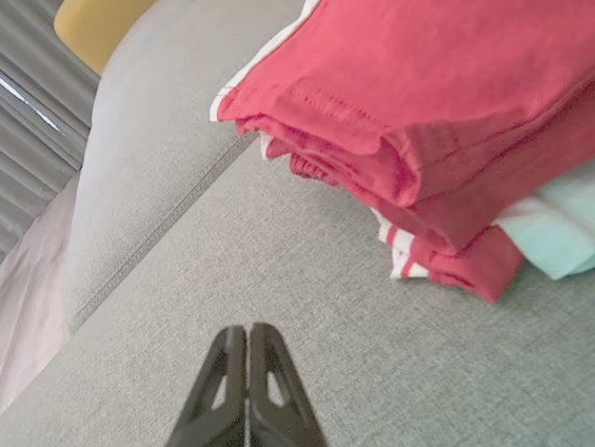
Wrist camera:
Input: Kindly provide the distance between the spot at (13, 244) and the garment near (515, 57).
Output: 410.6 centimeters or so.
Input: I want to know how far the garment near (515, 57) is from the camera.
Output: Looks like 15.5 centimeters.
Input: Could you figure out which of the spot at (216, 293) and the spot at (7, 92) is farther away?
Output: Looks like the spot at (7, 92).
Input: Which has the larger depth value, the spot at (139, 369) or the spot at (181, 22)?
Output: The spot at (181, 22) is the farther one.
Input: Can you tell how far the spot at (240, 287) is from the camera?
Output: 26.0 centimeters from the camera.
Input: In terms of distance to the camera, which is greater: the spot at (385, 186) or the spot at (13, 244)?
Output: The spot at (13, 244) sits farther back.
Input: Now find how far the spot at (181, 22) is from the spot at (139, 369).
Output: 119.1 centimeters or so.
